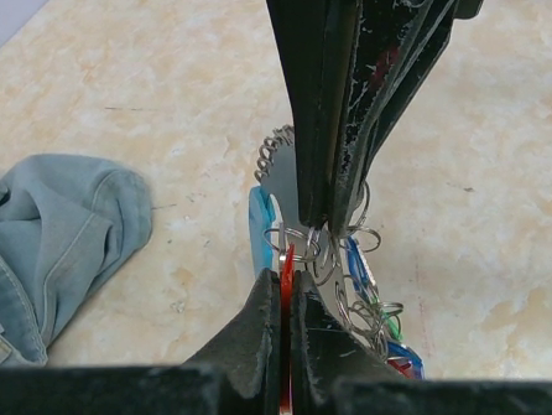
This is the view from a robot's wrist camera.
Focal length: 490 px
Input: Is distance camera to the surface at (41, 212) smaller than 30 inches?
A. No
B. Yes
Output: B
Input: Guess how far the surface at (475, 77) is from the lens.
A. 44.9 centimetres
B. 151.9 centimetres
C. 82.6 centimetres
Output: A
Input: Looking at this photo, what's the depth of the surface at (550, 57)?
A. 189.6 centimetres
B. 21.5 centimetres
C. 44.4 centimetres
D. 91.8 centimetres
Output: C
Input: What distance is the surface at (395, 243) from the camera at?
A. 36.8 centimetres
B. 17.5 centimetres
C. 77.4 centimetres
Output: A
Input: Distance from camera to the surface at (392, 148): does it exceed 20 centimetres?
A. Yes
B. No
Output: A
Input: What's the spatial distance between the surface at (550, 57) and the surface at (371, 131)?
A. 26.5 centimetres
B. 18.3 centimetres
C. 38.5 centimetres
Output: C
